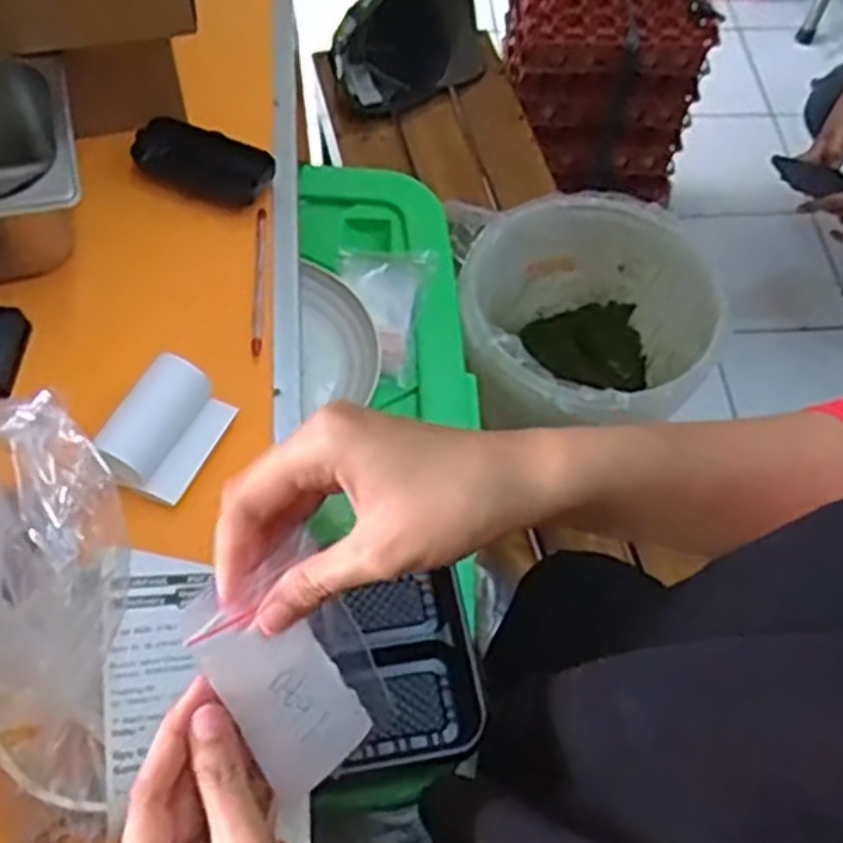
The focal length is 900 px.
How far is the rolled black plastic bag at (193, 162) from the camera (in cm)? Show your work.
Opposite edges: (134, 138), (269, 185)
Actual span ≈ 11.4 cm
Span in the image = √((269 - 134)² + (185 - 138)²) = 143 px
Depth = focal length · actual span / span in the image = 900 · 11.4 / 143 = 71.7 cm
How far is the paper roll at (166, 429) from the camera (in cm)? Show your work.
Opposite edges: (202, 370), (121, 485)
Actual span ≈ 9.1 cm
Span in the image = √((202 - 121)² + (485 - 370)²) = 141 px
Depth = focal length · actual span / span in the image = 900 · 9.1 / 141 = 58.1 cm
